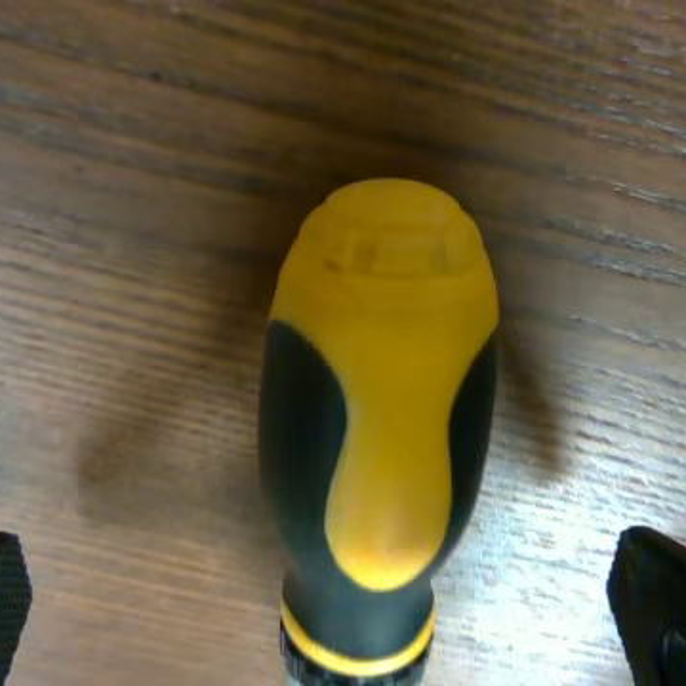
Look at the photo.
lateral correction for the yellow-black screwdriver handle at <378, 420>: Right: 7 mm
